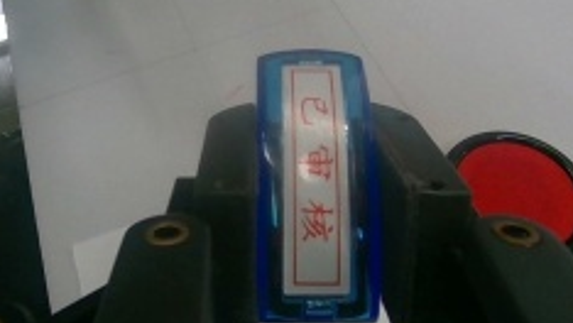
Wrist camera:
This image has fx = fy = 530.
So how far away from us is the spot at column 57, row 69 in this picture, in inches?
12.1 inches
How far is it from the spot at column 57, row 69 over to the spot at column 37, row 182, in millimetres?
76 millimetres
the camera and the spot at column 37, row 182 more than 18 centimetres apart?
Yes
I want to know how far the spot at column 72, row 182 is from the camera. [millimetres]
270 millimetres
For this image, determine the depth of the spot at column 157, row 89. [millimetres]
299 millimetres
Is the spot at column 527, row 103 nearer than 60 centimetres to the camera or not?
Yes
